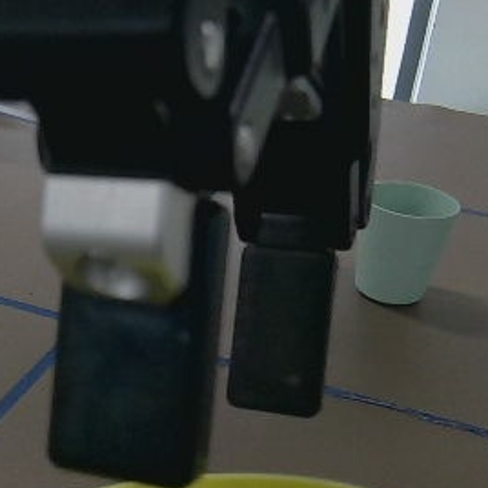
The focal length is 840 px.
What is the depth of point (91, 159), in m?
0.111
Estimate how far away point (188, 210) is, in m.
0.113
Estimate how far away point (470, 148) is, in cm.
107.8
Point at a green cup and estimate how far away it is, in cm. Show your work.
Location: (401, 243)
Endpoints: (382, 302), (421, 185)
Span in the image = √((421 - 382)² + (302 - 185)²) = 123 px
Real span ≈ 10.5 cm
Depth = focal length · real span / span in the image = 840 · 10.5 / 123 = 71.7 cm
